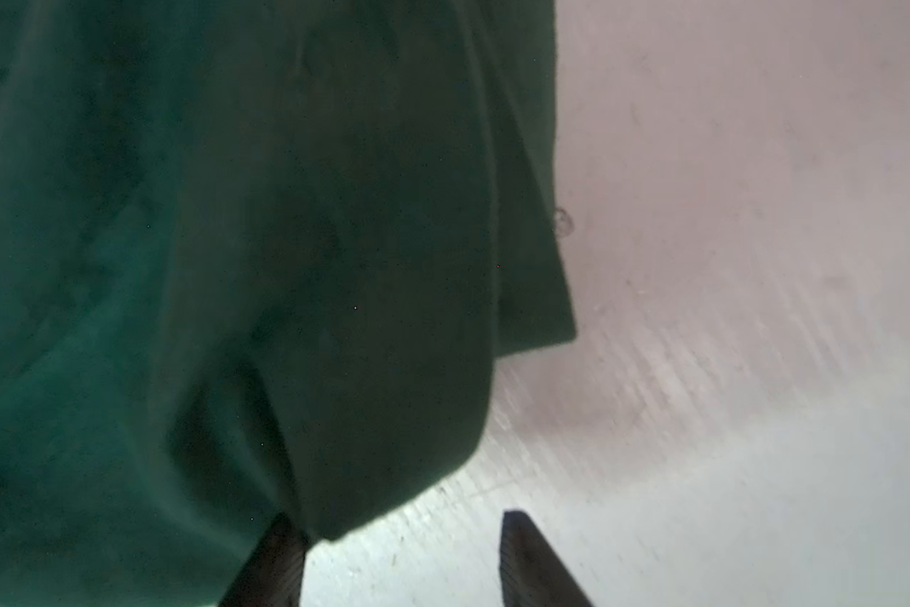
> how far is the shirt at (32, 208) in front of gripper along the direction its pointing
3.3 centimetres.
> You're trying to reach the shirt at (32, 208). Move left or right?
Left.
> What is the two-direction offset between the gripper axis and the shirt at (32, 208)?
Left by 7.3 centimetres and up by 5.2 centimetres.
